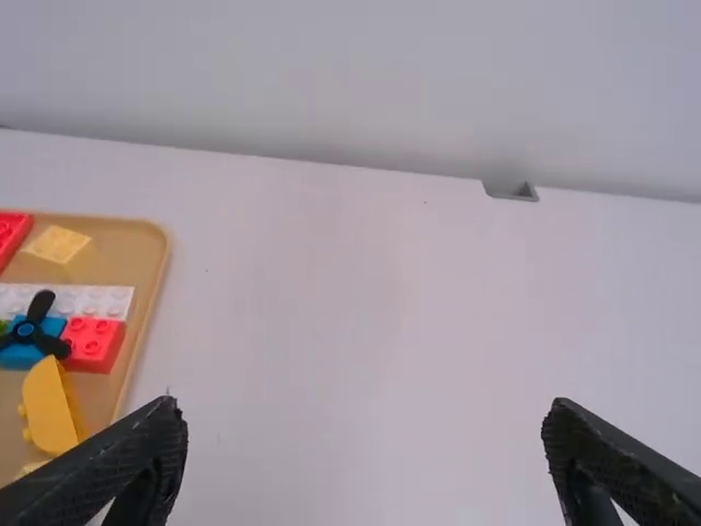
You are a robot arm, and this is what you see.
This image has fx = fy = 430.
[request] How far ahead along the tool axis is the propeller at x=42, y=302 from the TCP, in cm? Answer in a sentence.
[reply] Looking down the gripper's axis, the fingertips are behind the propeller at x=42, y=302 by 18.0 cm.
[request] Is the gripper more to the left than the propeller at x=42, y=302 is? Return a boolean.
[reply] False
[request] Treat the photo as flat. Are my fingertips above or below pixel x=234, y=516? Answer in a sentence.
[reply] In the photo, the fingertips are above pixel x=234, y=516.
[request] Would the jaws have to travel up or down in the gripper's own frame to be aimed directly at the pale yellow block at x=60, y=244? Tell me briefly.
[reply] It's down in the gripper's frame.
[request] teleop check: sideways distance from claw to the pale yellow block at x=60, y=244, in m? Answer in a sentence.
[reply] Seen from the wrist camera, the pale yellow block at x=60, y=244 is offset from the fingertips by 0.238 m to the left.
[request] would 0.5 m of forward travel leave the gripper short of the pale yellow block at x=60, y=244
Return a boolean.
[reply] False
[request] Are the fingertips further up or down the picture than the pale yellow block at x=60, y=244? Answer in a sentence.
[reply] In the picture, the fingertips appear further down.
